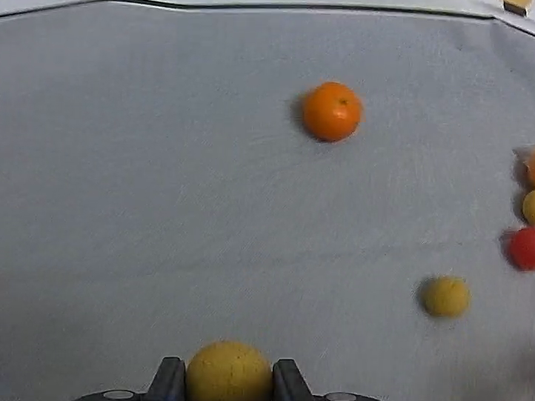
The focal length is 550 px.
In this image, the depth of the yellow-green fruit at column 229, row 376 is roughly 129 millimeters.
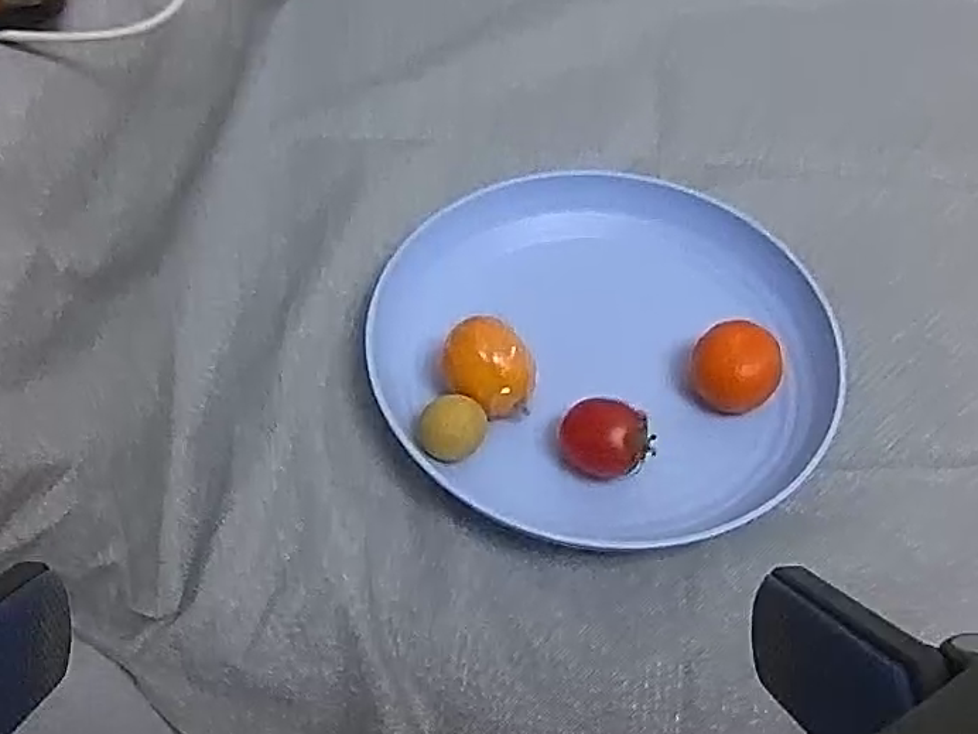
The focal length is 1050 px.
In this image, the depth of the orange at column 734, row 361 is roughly 400 millimeters.
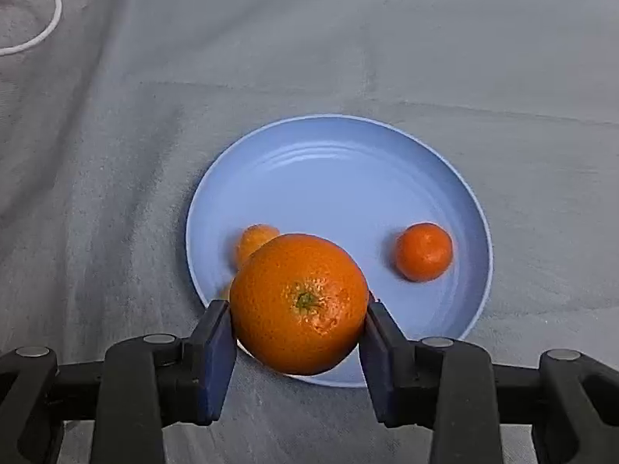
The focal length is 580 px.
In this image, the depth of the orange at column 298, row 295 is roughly 132 millimeters.
